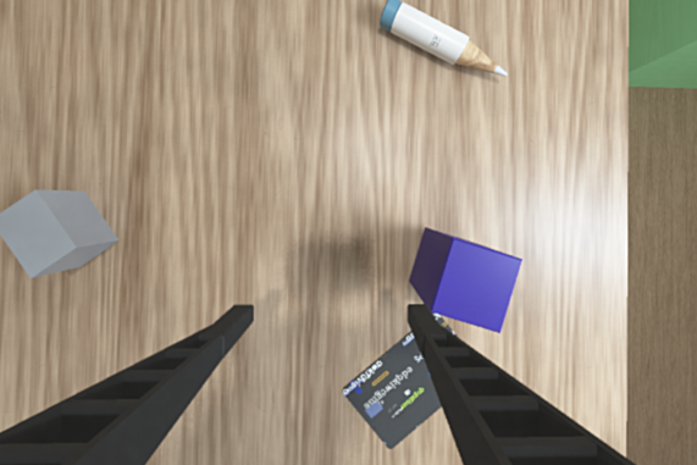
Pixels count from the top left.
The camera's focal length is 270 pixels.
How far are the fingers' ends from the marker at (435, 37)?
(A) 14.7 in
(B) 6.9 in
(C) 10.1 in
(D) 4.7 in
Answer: B
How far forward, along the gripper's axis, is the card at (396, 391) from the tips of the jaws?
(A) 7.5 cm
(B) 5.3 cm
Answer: A
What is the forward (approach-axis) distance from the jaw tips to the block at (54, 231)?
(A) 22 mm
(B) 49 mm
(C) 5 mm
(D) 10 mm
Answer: B
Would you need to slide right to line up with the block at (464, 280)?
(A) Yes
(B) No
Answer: A
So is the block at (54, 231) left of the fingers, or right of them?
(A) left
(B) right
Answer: A
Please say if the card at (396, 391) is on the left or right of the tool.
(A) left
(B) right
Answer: B
